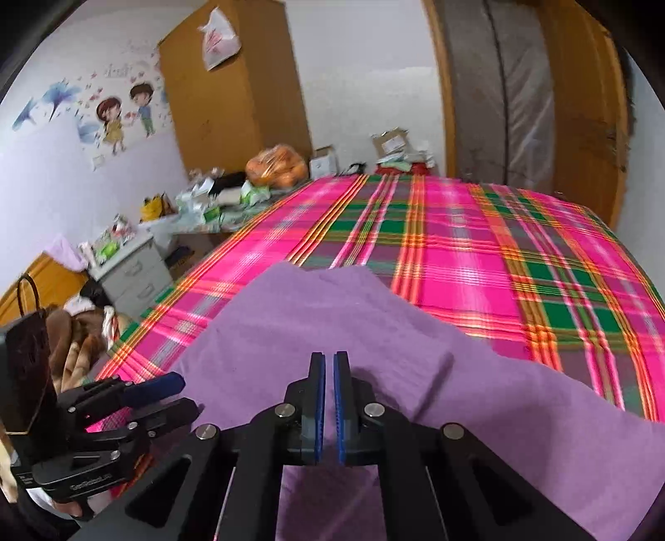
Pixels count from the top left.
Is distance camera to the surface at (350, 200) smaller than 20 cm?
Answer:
no
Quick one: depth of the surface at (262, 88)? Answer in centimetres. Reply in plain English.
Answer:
The z-distance from the camera to the surface at (262, 88) is 109.0 cm.
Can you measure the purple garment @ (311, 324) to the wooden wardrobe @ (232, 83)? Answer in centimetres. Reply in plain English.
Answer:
distance from the purple garment @ (311, 324) to the wooden wardrobe @ (232, 83) is roughly 155.3 cm
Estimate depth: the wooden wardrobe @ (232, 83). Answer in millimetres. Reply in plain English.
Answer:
The range from the camera to the wooden wardrobe @ (232, 83) is 1000 mm.
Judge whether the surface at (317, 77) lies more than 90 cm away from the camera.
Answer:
yes
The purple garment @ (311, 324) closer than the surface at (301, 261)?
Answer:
yes
